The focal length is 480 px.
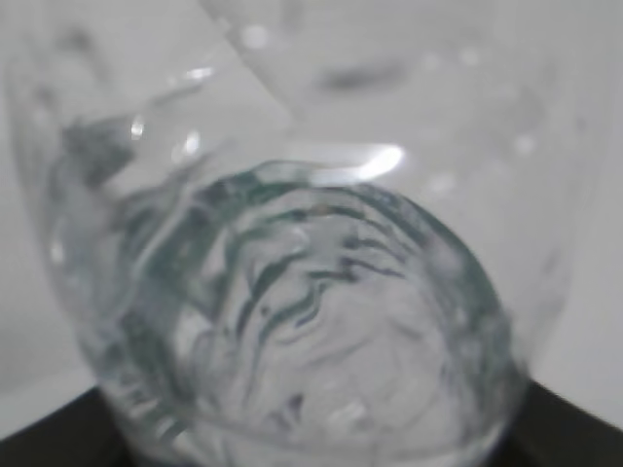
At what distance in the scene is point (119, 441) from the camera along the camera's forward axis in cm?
6.4

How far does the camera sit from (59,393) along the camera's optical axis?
0.22 metres

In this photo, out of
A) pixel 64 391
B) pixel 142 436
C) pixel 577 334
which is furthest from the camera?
pixel 577 334

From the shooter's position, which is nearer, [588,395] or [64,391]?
[64,391]

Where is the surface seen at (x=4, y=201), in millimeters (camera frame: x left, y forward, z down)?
(171, 267, -8)

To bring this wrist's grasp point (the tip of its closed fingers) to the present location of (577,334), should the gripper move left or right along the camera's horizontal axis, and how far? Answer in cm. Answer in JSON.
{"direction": "right", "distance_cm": 20.8}

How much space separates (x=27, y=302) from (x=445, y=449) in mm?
222

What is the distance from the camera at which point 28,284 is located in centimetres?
24.4

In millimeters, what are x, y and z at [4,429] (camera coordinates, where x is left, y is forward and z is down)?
(128, 198, 89)

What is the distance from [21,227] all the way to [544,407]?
0.27 metres

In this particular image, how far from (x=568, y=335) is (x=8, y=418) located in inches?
14.83

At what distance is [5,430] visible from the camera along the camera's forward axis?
19.9 cm

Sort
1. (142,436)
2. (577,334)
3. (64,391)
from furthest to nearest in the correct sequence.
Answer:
(577,334) > (64,391) > (142,436)

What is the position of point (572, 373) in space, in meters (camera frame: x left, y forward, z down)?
(-0.208, 0.387, 0.126)

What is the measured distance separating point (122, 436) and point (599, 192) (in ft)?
1.20

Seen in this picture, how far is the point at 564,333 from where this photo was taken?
384mm

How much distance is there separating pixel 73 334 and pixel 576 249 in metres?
0.34

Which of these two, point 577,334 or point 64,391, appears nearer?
point 64,391

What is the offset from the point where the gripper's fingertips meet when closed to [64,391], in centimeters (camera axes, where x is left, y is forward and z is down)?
(11.3, 10.0, 5.5)

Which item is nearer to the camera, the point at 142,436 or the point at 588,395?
the point at 142,436

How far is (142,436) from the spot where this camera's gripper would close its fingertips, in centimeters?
5.8

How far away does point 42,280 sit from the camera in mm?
250

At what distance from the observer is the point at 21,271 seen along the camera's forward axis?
0.25m

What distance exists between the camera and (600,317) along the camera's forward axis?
36.5 centimetres

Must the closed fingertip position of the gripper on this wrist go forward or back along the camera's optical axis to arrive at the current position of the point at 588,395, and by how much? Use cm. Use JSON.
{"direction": "forward", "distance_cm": 26.2}

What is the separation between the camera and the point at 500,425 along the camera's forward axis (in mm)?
71
